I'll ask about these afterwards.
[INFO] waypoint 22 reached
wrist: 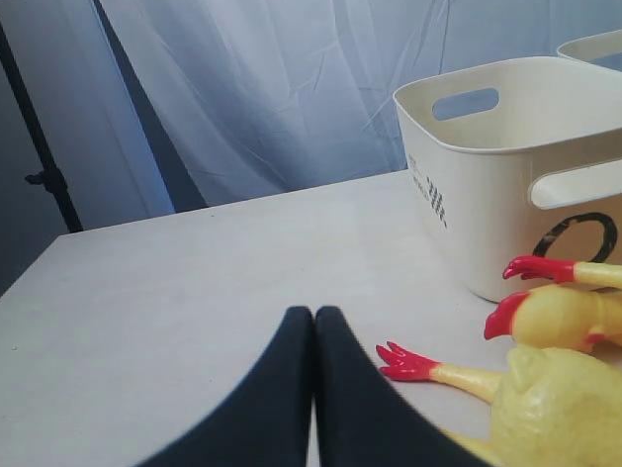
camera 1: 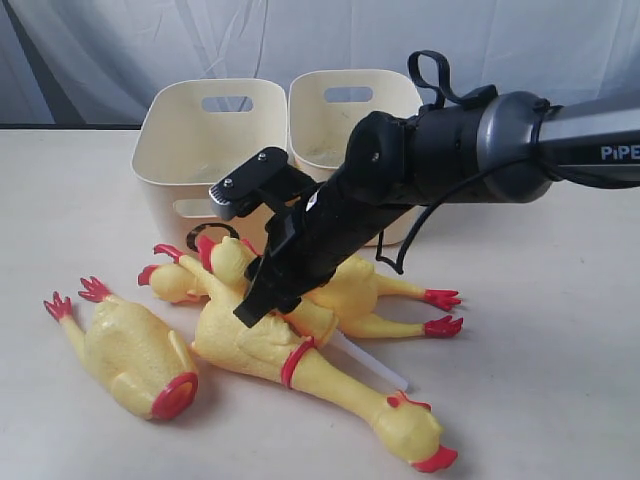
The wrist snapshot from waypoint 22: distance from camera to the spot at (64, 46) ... 93.2 cm.
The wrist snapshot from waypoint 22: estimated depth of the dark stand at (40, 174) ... 78.1 cm.
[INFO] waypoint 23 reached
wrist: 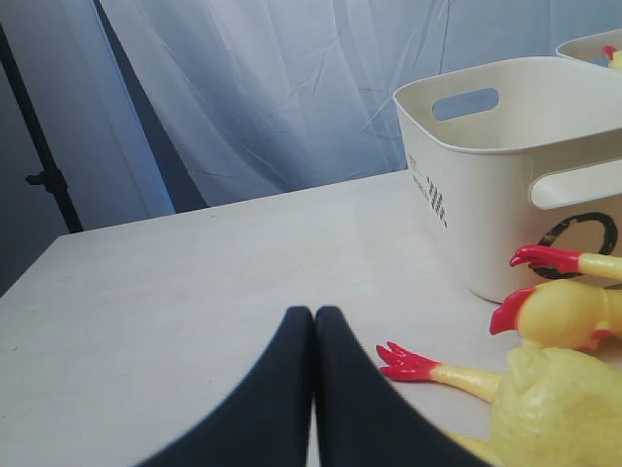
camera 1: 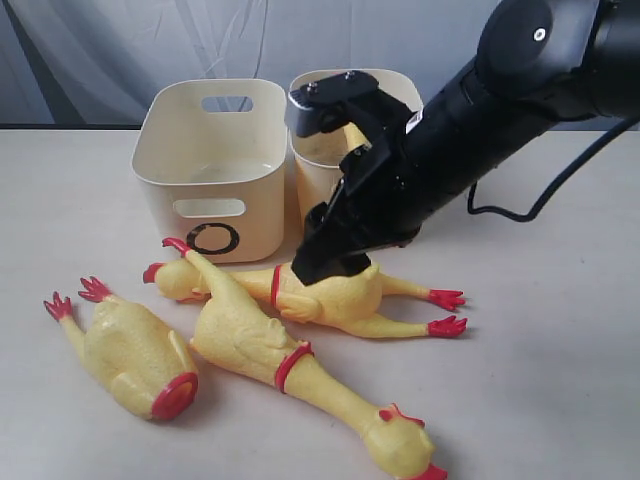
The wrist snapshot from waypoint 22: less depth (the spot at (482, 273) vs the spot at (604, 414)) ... The spot at (604, 414).
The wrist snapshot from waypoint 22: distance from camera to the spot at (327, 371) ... 8.8 cm.
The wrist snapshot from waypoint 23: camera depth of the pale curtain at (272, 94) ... 81.8 cm.
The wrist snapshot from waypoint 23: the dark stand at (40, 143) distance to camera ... 77.5 cm.
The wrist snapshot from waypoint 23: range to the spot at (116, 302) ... 54.4 cm.
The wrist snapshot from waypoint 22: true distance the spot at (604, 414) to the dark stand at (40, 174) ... 80.9 cm.
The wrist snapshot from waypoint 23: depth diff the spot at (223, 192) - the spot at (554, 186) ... 45.0 cm.
